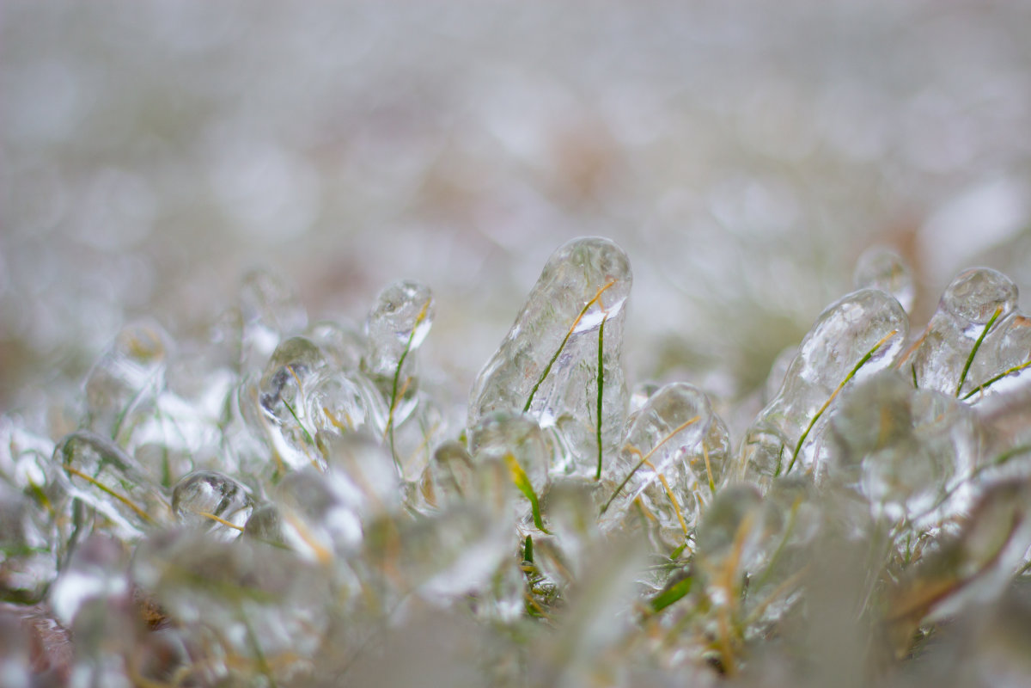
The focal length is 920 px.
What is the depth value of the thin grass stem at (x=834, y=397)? ~13.4 centimeters
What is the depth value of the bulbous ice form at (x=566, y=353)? ~13.4 centimeters
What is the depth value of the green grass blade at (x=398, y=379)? ~14.6 centimeters
